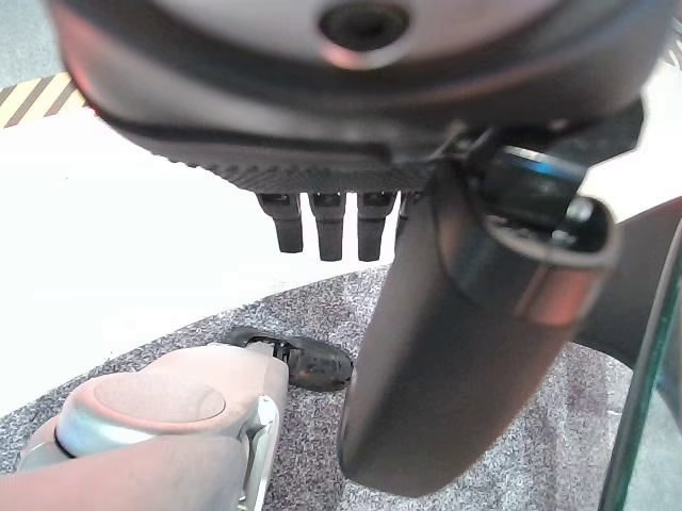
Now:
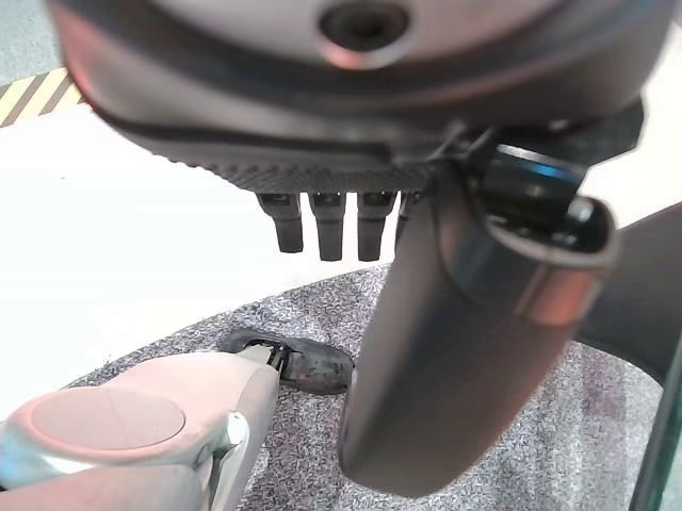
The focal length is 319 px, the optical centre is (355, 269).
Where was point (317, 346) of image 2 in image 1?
[315, 344]
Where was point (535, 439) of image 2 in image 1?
[523, 434]
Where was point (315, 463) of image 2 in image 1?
[314, 458]
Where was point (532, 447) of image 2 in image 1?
[520, 442]
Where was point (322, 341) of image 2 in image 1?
[320, 339]
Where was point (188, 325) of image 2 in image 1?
[189, 323]
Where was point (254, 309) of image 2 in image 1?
[254, 308]
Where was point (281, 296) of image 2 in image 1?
[281, 296]
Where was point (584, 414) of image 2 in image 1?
[569, 410]
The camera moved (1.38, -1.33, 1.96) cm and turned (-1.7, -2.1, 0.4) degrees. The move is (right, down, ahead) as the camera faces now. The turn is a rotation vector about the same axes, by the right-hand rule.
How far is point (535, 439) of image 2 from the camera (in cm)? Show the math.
Match in image 1: (523, 434)
Lens distortion: small
Without the rotation = (523, 434) rotated by (1.7, 2.1, -0.4) degrees = (537, 424)
Shift in y = 424 - 439 = -15 px
Pixels from centre = 424 - 269 = 155 px
Depth = (focal length * move down - pixels from centre * move ahead) / shift = (319 * (-1.33) - 155 * 1.96) / (-15) = (-424.27 - 303.8) / (-15) = -728.07 / (-15) = 48.5 cm
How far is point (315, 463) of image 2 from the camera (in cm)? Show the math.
Match in image 1: (314, 458)
Lens distortion: small
Without the rotation = (314, 458) rotated by (1.7, 2.1, -0.4) degrees = (328, 445)
Shift in y = 445 - 463 = -18 px
Pixels from centre = 445 - 269 = 176 px
Depth = (focal length * move down - pixels from centre * move ahead) / shift = (319 * (-1.33) - 176 * 1.96) / (-18) = (-424.27 - 344.96) / (-18) = -769.23 / (-18) = 42.7 cm
